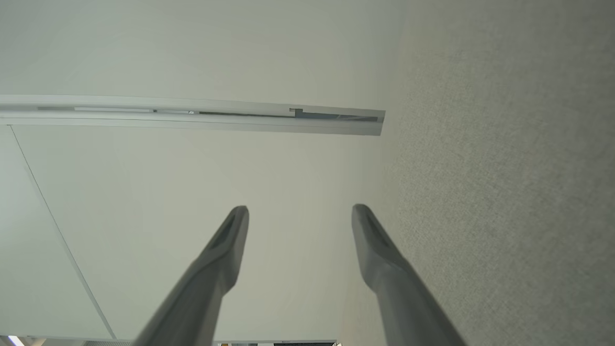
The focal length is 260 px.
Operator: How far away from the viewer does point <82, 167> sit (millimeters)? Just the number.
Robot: 711
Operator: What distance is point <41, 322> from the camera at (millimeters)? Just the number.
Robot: 993
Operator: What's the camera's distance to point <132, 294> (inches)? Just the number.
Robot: 36.8
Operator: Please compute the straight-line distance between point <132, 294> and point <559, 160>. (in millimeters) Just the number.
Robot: 1232
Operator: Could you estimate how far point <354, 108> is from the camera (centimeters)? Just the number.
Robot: 69.7
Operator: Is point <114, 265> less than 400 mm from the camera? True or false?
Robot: False
